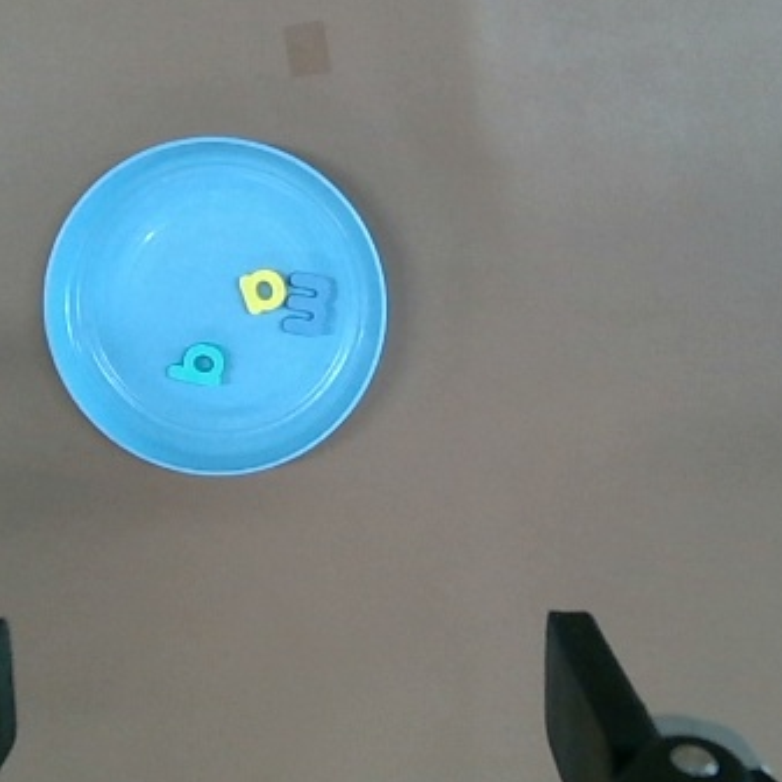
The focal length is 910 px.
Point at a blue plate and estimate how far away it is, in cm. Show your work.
Location: (210, 387)
Opposite edges: (45, 306), (385, 306)
Size in pixels = 385 − 45 = 340 px
True size ≈ 19.8 cm
Distance = focal length × true size ÷ size in pixels = 910 × 19.8 ÷ 340 = 53.0 cm
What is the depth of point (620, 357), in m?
0.551
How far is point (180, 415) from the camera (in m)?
0.547
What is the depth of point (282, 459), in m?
0.535
